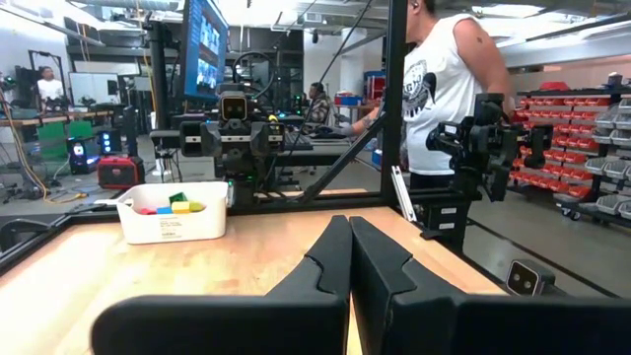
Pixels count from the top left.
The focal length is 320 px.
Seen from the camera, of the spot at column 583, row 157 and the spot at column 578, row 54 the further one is the spot at column 578, row 54.
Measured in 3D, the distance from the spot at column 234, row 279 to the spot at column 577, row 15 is 6.01 meters.
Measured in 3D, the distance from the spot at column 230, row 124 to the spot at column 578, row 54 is 5.61 meters.
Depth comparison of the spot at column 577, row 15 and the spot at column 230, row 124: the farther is the spot at column 577, row 15.
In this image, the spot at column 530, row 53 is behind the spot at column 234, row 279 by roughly 4.34 meters.
